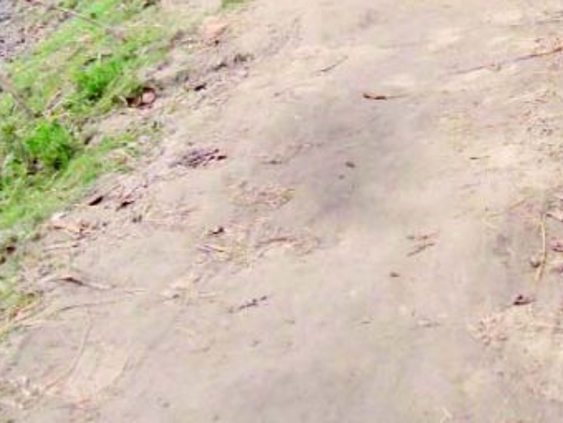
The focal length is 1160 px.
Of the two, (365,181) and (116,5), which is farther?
(116,5)

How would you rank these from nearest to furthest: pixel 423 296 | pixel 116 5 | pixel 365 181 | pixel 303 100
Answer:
1. pixel 423 296
2. pixel 365 181
3. pixel 303 100
4. pixel 116 5

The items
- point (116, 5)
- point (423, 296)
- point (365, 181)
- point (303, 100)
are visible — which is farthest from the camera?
point (116, 5)

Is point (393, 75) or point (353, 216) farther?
point (393, 75)

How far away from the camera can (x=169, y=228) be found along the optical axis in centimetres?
540

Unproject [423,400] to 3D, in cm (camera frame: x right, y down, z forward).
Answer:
(46, 61, 376)

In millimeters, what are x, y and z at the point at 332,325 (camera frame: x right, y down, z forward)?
(187, 415, 4280)

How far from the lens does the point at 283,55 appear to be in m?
7.07

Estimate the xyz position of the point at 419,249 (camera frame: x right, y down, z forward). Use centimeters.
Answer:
(55, 15, 459)

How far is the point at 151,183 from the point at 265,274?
1.33 m

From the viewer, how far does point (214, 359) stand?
432cm

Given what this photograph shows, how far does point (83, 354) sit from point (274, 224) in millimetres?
1025

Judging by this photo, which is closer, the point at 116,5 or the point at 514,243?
the point at 514,243

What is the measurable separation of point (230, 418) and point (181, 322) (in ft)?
2.62

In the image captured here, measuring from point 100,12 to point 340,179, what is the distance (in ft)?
14.9

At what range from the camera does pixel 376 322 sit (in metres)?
4.22

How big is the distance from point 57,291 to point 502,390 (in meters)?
2.20

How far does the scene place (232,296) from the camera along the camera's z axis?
15.5 ft

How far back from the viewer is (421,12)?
23.8ft

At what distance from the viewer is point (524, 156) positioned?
4982mm

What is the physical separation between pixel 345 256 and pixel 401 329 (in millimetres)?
672

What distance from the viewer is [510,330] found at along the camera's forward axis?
3.98 meters

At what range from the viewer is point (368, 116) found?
5849 millimetres
